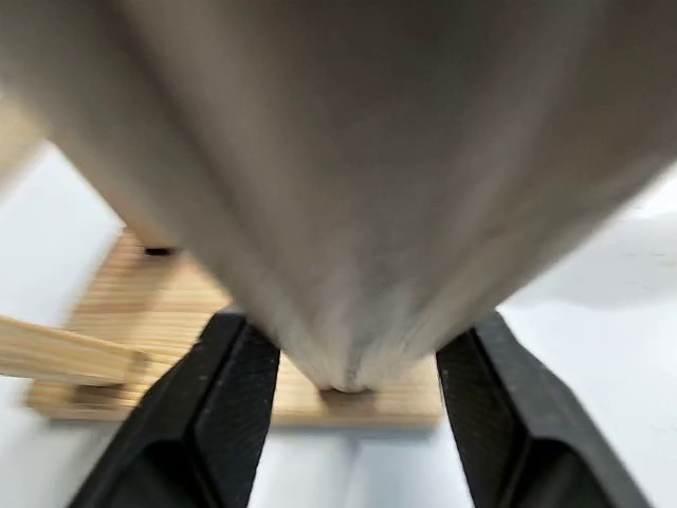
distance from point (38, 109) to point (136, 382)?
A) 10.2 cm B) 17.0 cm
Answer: B) 17.0 cm
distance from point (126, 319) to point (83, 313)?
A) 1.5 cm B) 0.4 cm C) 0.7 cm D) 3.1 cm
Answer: D) 3.1 cm
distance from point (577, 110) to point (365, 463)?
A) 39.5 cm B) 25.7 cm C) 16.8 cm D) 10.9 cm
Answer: C) 16.8 cm
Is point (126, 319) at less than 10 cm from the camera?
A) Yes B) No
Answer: B) No
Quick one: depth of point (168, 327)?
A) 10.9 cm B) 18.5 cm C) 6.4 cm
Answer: B) 18.5 cm
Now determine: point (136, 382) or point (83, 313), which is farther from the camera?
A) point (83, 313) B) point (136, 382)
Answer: A) point (83, 313)
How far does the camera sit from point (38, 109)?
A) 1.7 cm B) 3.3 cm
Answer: B) 3.3 cm
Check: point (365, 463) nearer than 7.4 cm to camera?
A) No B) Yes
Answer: A) No
